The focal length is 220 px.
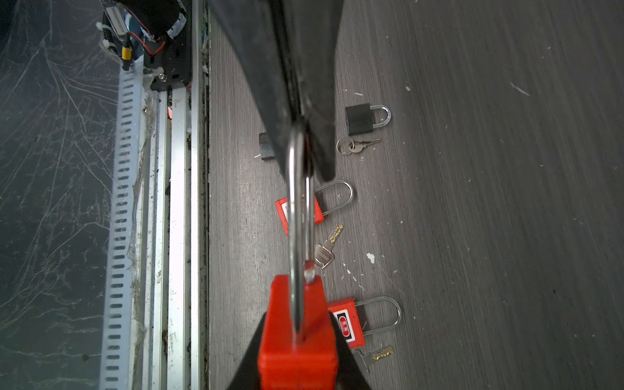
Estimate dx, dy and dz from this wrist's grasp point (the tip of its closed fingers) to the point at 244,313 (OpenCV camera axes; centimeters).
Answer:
(-6.0, 7.5, 15.8)

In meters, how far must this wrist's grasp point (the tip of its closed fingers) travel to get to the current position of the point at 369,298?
0.17

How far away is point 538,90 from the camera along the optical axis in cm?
24.0

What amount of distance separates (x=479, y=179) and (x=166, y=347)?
0.40 m

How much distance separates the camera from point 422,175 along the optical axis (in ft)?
0.81

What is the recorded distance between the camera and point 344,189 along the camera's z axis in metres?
0.26

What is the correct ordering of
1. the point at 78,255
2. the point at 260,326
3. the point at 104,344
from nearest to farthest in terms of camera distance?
the point at 260,326
the point at 104,344
the point at 78,255

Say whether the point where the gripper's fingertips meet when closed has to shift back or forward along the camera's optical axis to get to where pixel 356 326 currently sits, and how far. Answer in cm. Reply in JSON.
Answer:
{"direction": "forward", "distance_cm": 11.9}

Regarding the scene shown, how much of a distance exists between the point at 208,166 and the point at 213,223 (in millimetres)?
73

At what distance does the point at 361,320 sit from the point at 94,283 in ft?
1.09

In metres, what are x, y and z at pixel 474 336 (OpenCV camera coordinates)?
(0.174, 0.128, 0.213)

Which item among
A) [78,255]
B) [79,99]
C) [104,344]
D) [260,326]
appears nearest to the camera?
[260,326]

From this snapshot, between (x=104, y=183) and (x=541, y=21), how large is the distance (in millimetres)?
578

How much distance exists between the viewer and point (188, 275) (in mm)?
273

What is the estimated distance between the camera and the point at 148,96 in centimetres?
31.4

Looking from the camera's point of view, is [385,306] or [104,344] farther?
[104,344]

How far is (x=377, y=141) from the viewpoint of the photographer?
259 mm

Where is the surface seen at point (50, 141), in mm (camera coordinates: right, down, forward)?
(-375, -79, 332)

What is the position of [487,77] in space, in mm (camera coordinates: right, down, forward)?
(218, -128, 251)

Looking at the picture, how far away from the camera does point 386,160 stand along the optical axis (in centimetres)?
25.4

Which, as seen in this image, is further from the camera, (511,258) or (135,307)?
(135,307)

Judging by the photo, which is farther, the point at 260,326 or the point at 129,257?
the point at 129,257

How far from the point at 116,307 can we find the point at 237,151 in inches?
9.31

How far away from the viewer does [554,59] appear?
0.797ft

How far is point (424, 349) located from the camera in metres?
0.22

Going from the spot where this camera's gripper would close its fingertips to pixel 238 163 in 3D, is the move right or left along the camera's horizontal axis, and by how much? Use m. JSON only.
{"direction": "left", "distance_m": 0.076}

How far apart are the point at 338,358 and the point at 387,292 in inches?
7.58
